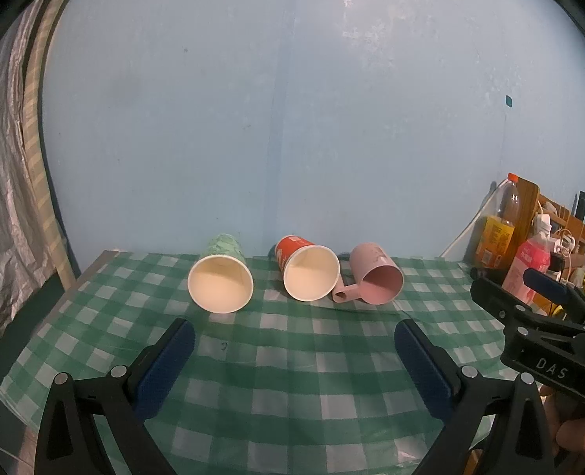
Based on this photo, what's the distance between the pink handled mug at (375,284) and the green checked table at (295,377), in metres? 0.218 m
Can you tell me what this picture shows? A black gripper reaches over a table with a green checked cloth, with a few cups on it, a pale wall behind and some bottles off to the right.
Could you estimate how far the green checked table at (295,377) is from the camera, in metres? 0.229 m
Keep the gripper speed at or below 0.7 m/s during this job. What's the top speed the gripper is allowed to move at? 0.7 m/s
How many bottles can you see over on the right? Two bottles
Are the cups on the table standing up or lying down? They are lying on their sides.
